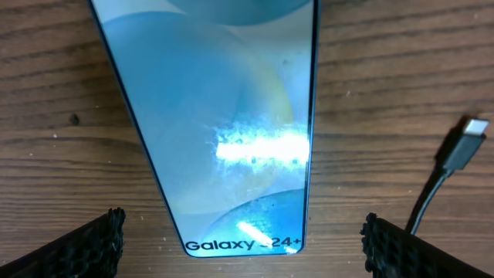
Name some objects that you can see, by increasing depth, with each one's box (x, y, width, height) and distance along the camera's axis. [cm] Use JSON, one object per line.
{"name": "blue smartphone", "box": [89, 0, 231, 258], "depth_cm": 9.5}
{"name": "black USB-C cable", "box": [405, 117, 84, 118], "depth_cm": 11.6}

